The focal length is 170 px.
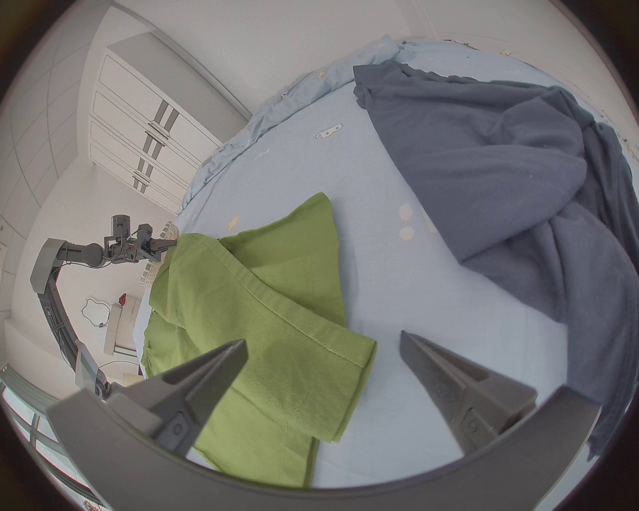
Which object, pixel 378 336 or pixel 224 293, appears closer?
pixel 378 336

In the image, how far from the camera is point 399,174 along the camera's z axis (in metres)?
0.140

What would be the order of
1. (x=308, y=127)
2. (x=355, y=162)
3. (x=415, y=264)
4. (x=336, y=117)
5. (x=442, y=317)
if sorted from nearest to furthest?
(x=442, y=317) → (x=415, y=264) → (x=355, y=162) → (x=336, y=117) → (x=308, y=127)

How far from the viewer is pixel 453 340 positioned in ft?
0.237

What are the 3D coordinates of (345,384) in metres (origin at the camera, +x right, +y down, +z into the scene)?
(0.014, 0.066, 0.076)

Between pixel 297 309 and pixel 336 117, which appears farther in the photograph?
pixel 336 117

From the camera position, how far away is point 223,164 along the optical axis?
0.697 m

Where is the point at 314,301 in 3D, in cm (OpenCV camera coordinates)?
(-0.3, 3.1, 11.7)

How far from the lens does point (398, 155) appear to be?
0.479 ft

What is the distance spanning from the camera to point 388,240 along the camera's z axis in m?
0.120

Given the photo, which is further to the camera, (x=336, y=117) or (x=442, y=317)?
(x=336, y=117)

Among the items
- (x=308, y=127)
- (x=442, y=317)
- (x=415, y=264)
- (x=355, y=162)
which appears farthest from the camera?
(x=308, y=127)

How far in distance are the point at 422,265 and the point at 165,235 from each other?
0.669m

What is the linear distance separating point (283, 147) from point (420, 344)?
1.370 feet

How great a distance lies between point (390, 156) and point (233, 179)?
0.464 metres

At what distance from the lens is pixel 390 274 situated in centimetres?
10.8

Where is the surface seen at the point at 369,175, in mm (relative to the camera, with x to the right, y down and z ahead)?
(51, -80, 160)

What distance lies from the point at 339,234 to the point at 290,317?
0.079 m

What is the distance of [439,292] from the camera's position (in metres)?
0.087

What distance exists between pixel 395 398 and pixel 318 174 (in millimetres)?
232

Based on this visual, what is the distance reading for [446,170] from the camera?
0.099 m

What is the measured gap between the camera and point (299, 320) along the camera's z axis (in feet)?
0.341
